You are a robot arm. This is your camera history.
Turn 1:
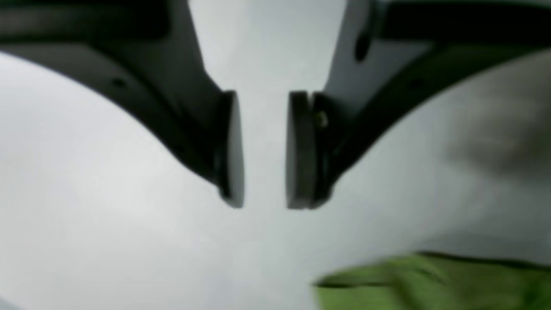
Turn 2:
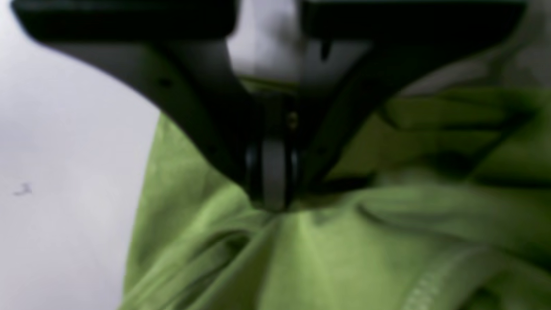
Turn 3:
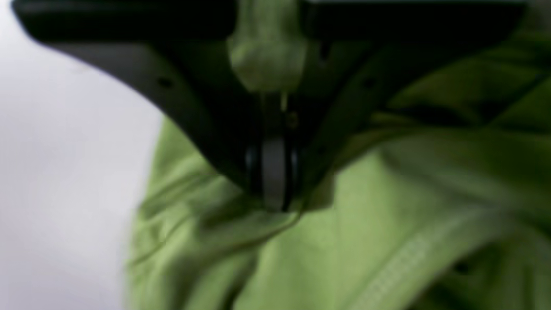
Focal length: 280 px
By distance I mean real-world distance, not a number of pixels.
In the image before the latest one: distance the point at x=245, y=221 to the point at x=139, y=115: 58 mm.
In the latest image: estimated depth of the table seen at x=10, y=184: 120 mm.
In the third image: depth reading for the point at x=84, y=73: 116 mm.
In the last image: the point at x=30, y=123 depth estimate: 118 mm.
